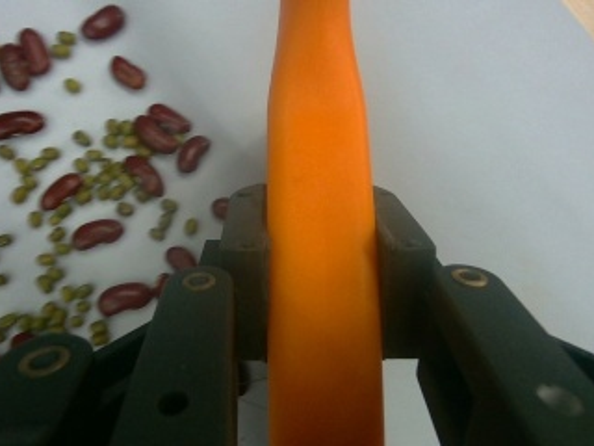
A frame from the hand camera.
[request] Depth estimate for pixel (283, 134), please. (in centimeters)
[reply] 7.6 centimetres
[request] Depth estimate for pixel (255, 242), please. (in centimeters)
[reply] 7.2 centimetres
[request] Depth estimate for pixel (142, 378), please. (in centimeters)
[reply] 5.0 centimetres
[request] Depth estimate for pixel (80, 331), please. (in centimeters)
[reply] 12.0 centimetres
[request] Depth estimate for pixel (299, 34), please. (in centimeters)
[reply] 7.7 centimetres
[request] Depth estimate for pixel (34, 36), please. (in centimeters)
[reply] 12.7 centimetres
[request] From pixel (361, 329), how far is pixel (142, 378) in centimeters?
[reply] 3.7 centimetres
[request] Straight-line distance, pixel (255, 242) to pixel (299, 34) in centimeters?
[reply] 4.1 centimetres
